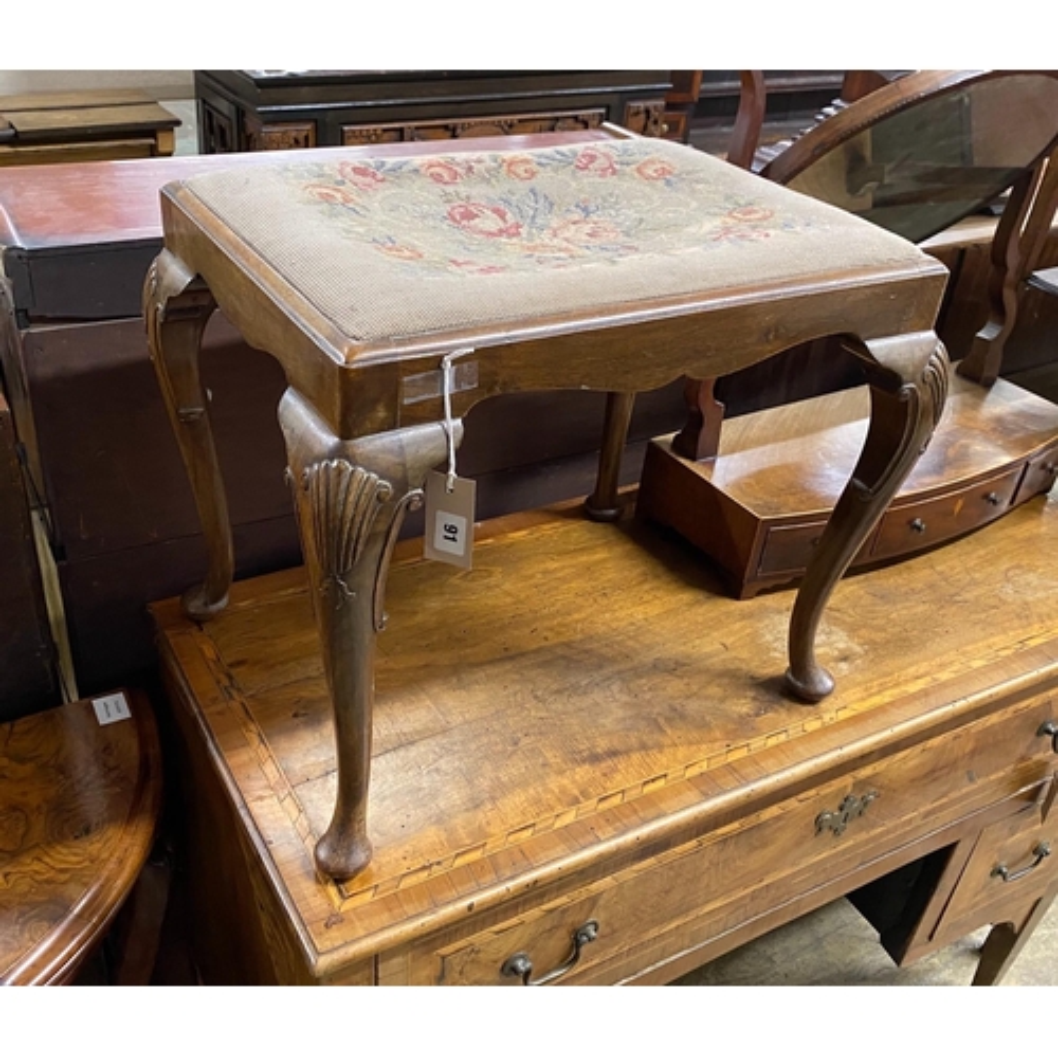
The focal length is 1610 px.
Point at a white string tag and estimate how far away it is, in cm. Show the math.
Location: (449, 494)
Edge pixels: (449, 354), (449, 563)
Size in the image = 563 − 354 = 209 px
True size ≈ 14.3 cm
Distance from the camera = focal length × true size / size in the image = 1610 × 14.3 / 209 = 110.2 cm
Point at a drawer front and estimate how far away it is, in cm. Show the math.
Location: (944, 515)
Edge pixels: (870, 553), (1020, 477)
Size in the image = √((1020 − 870)² + (553 − 477)²) = 168 px
True size ≈ 17.0 cm
Distance from the camera = focal length × true size / size in the image = 1610 × 17.0 / 168 = 162.9 cm
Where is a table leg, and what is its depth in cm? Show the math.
Location: (352, 585)
Edge pixels: (348, 877), (356, 441)
Size in the image = √((356 − 348)² + (877 − 441)²) = 436 px
True size ≈ 28.1 cm
Distance from the camera = focal length × true size / size in the image = 1610 × 28.1 / 436 = 103.8 cm
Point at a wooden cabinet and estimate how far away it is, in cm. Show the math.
Location: (415, 104)
Edge pixels: (199, 108), (665, 92)
Size in the image = √((665 − 199)² + (108 − 92)²) = 466 px
True size ≈ 72.0 cm
Distance from the camera = focal length × true size / size in the image = 1610 × 72.0 / 466 = 248.8 cm
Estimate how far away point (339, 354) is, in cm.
99.6
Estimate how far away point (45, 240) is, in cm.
129.8
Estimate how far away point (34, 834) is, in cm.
131.8
